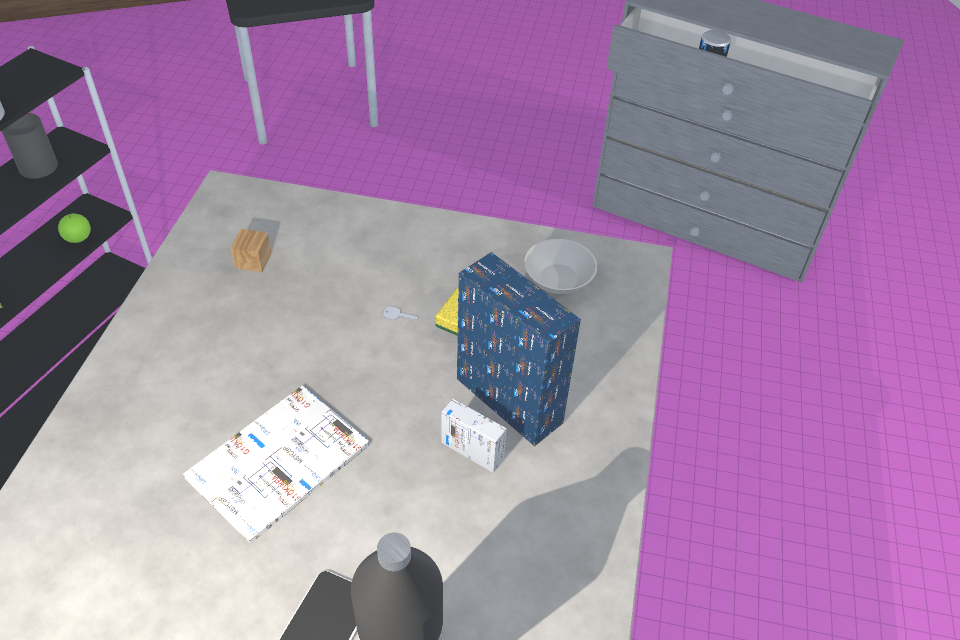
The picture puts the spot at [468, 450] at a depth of 1.23 m.
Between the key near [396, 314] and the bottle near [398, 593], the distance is 0.64 m.
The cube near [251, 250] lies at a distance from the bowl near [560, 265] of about 0.50 m.
